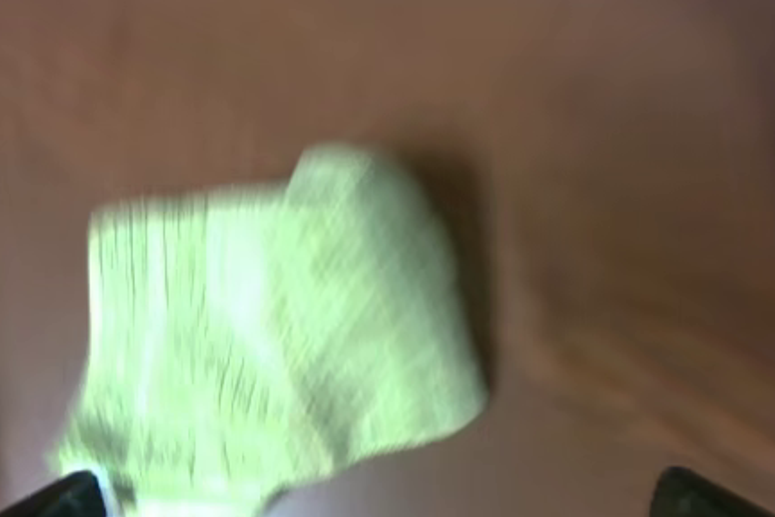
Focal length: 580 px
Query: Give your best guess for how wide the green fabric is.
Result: 7.4 inches
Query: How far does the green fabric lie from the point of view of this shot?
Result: 10.7 inches
